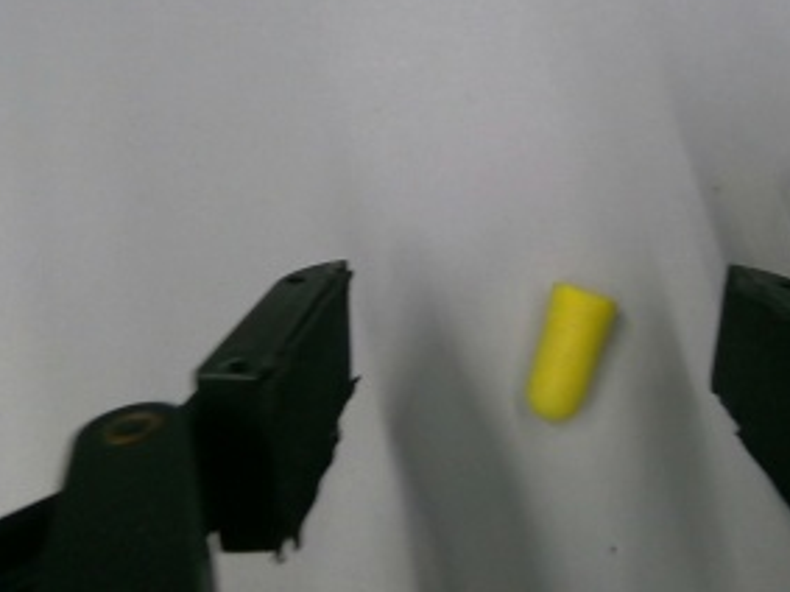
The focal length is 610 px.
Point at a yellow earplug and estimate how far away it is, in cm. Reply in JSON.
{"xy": [579, 319], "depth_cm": 10.9}
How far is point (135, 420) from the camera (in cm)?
6.2
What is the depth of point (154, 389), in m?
0.123
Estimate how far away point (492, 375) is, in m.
0.119
